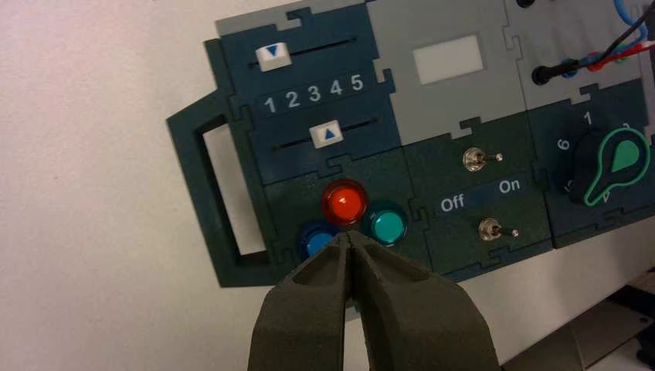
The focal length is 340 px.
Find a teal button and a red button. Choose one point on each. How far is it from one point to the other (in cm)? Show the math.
Teal button: at (385, 226), depth ≈ 22.5 cm
Red button: at (345, 203), depth ≈ 22.0 cm
Difference across the image ≈ 3.1 cm
Depth difference = 22.5 − 22.0 = 0.5 cm
Straight-line distance = √(difference across the image² + depth difference²) = √(3.1² + 0.5²) = 3.1 cm
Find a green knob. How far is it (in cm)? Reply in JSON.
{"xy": [614, 166], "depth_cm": 23.3}
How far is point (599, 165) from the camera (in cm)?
23.1
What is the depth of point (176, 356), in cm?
31.0
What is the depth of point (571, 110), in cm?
24.8
